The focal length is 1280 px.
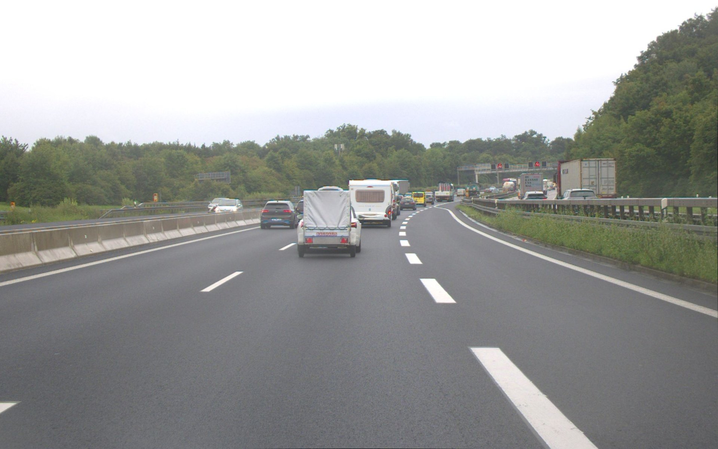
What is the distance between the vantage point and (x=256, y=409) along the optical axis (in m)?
9.48

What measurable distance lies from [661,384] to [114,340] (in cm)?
612

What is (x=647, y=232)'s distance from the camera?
2987 centimetres

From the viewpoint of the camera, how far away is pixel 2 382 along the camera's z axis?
35.6ft

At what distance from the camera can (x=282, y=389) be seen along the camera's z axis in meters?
10.4

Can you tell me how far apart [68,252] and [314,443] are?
24.4 metres

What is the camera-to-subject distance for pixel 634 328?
50.7 feet

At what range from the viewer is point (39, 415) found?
9.11 m

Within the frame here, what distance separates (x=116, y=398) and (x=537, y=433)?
3.44 meters

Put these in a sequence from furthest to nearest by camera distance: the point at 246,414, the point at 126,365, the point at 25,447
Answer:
the point at 126,365 → the point at 246,414 → the point at 25,447

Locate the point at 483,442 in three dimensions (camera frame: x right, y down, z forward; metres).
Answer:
(0.81, 1.42, 8.21)

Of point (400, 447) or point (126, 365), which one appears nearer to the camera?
point (400, 447)

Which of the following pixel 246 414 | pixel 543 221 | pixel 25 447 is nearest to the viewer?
pixel 25 447

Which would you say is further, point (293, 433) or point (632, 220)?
point (632, 220)

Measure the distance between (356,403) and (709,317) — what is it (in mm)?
9118

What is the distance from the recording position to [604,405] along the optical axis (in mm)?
9717

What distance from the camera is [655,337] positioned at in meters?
14.6

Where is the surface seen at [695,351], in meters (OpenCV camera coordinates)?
(3.53, 1.36, 13.34)

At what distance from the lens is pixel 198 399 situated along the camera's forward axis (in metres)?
9.98

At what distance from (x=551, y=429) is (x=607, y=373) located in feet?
9.93

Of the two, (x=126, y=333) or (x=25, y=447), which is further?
(x=126, y=333)

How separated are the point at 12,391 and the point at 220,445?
9.33 ft

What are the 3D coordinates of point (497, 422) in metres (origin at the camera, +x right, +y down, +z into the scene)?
(0.98, 1.39, 8.87)
